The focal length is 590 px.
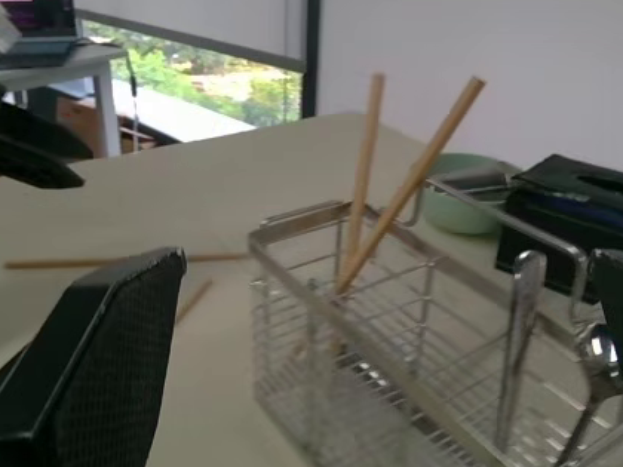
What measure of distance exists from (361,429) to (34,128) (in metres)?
0.322

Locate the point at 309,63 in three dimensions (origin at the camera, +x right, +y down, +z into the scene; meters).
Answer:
(-0.005, -0.335, 1.156)

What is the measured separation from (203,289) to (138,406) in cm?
44.7

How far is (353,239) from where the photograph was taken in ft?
1.026

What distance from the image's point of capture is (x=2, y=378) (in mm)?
62

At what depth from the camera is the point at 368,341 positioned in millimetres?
274

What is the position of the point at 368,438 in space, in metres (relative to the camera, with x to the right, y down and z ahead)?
(0.033, 0.121, 0.347)

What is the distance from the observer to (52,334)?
0.067 meters

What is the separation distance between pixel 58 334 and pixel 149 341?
18 millimetres

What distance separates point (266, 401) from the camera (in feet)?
1.318

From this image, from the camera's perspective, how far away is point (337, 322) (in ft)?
0.960

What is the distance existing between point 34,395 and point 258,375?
357 mm

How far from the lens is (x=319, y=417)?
372 mm

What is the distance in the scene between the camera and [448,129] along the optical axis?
0.309m

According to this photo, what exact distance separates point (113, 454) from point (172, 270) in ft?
0.109

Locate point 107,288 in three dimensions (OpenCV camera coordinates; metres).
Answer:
(-0.026, 0.007, 0.075)

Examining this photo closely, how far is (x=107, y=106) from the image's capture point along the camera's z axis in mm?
1280
